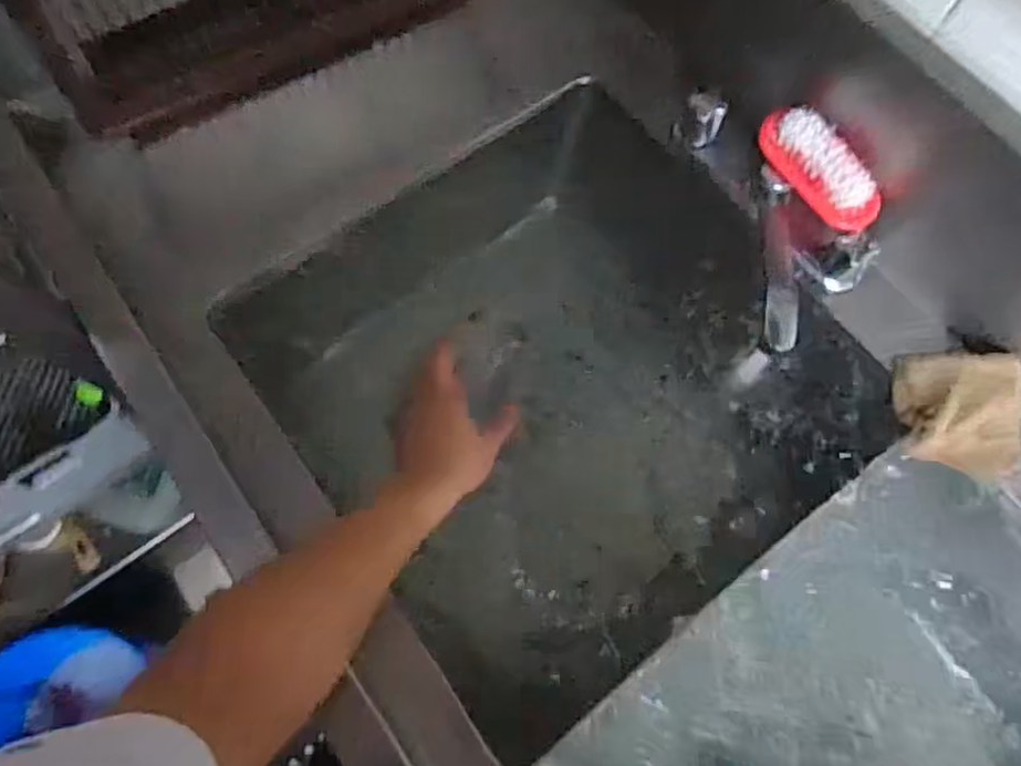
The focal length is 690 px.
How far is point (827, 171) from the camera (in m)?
0.64
